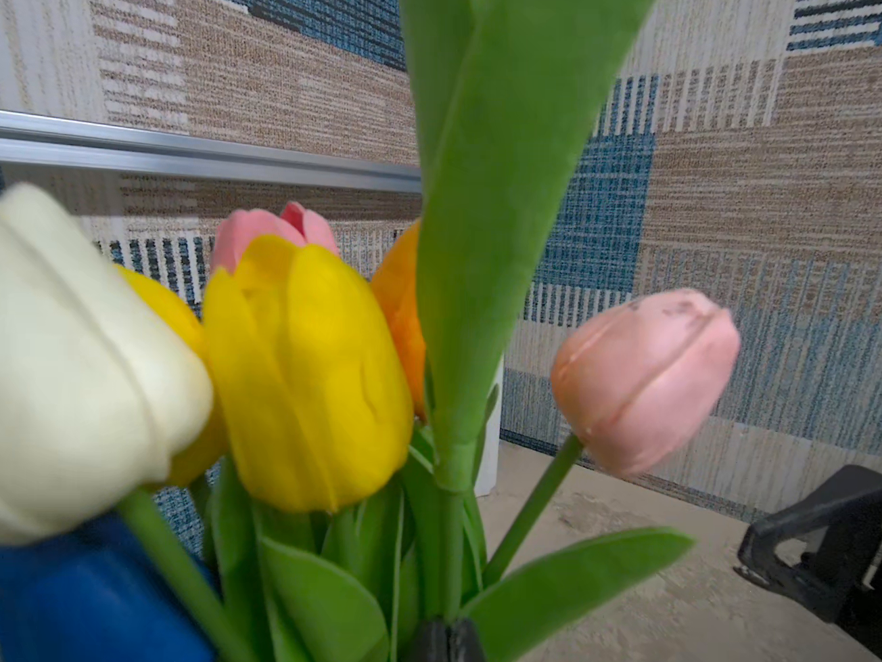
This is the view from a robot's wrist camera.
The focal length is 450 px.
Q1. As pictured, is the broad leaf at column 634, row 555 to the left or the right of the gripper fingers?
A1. right

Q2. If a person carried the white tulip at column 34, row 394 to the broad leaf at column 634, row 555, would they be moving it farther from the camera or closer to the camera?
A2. farther

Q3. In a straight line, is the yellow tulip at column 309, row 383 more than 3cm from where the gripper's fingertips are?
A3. yes

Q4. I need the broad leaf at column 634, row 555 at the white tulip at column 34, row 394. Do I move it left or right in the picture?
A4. left

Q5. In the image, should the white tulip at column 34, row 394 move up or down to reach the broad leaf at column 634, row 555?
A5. down

